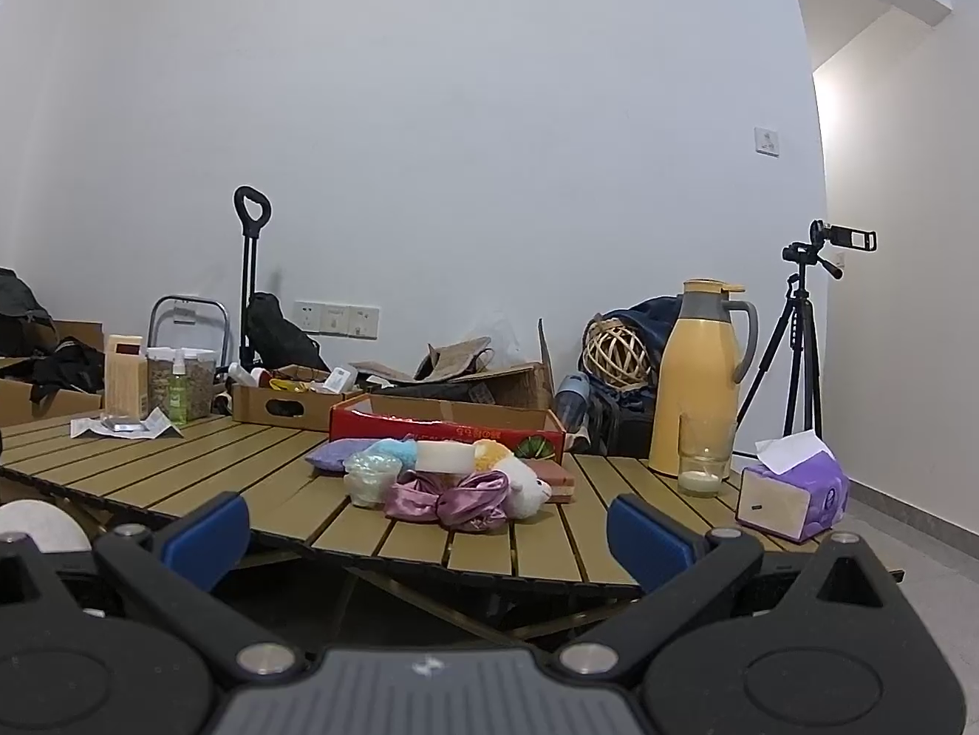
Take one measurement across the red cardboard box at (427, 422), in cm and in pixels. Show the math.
Real size ≈ 32.4 cm
Opposite edges: (330, 414), (564, 434)
Size in pixels = √((564 − 330)² + (434 − 414)²) = 235 px
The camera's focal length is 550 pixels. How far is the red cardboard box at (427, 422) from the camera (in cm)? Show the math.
Depth = focal length × real size ÷ size in pixels = 550 × 32.4 ÷ 235 = 75.8 cm
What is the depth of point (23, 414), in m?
0.992
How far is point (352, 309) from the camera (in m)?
1.562
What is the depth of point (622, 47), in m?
1.426
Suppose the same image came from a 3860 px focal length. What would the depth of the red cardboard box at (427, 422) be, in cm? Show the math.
Depth = focal length × real size ÷ size in pixels = 3860 × 32.4 ÷ 235 = 532.2 cm
